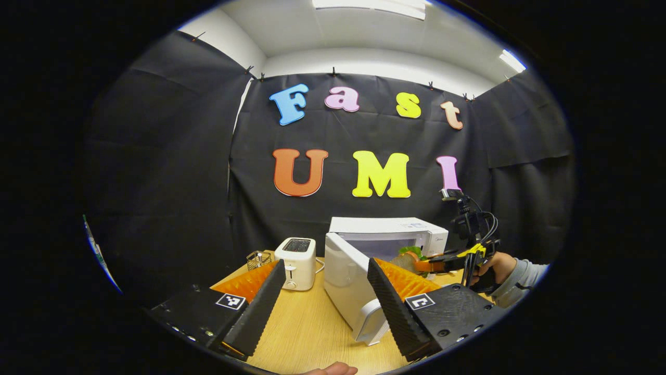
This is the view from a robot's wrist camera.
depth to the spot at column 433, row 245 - 0.447 m.
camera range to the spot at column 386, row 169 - 0.908 m.
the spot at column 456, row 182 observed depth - 0.835 m.
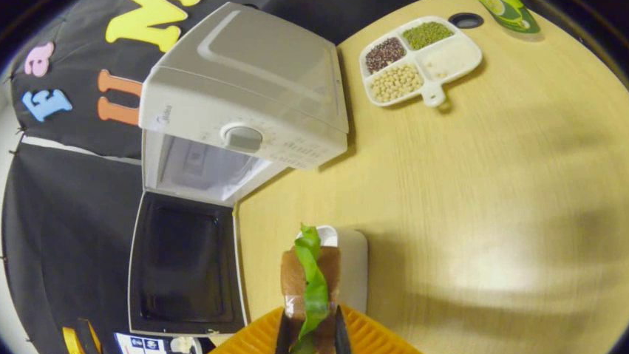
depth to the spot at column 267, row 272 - 0.371 m.
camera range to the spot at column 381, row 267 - 0.201 m.
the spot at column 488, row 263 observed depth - 0.125 m.
